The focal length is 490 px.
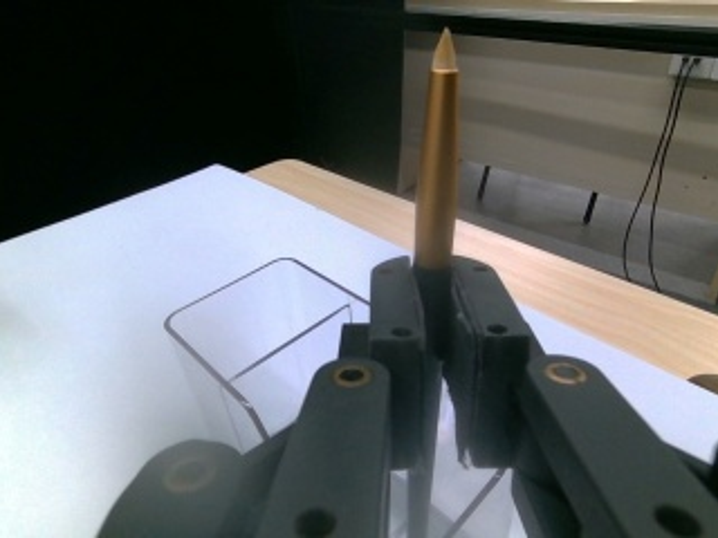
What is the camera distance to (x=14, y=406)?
293mm

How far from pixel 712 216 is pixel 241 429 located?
1.403m

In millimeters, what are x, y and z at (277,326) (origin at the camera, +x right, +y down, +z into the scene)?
(-36, 26, 220)

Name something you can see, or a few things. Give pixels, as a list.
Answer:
- gold-topped pen [431, 151]

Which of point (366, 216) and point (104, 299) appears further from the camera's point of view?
point (366, 216)

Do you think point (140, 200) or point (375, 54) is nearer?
point (140, 200)

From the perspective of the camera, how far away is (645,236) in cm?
143.7

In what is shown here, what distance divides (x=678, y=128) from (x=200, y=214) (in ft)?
3.886

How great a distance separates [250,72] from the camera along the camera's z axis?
1.276 metres

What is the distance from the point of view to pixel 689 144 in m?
1.149

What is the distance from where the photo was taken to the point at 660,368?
0.295m

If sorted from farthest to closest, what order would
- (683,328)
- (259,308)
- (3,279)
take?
(3,279) → (683,328) → (259,308)

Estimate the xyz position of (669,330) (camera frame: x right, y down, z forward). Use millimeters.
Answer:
(214, 42, 323)

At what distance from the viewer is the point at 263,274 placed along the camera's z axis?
21.0cm

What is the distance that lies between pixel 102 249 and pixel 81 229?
5.5 centimetres

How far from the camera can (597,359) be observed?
0.281 m

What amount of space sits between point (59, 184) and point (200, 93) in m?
0.394

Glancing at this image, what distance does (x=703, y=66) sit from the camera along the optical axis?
1043mm
